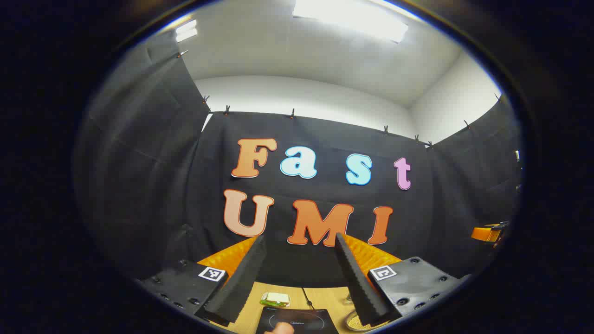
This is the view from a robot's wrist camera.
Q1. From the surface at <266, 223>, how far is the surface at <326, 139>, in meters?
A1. ~0.725 m

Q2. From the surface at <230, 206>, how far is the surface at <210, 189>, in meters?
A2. ~0.184 m

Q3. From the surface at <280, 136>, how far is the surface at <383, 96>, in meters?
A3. ~2.451 m

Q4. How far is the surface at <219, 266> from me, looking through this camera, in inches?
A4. ~3.0 in

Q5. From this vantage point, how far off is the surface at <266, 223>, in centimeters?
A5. ~76.2 cm

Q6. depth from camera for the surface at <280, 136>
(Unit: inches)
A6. ~39.3 in

